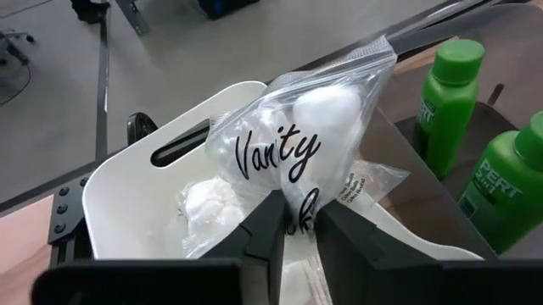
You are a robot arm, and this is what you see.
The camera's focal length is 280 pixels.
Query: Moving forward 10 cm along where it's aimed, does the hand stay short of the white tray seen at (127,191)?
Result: no
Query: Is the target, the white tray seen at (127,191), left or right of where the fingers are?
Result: That's left.
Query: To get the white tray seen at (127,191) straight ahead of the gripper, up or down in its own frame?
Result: You'd move down.
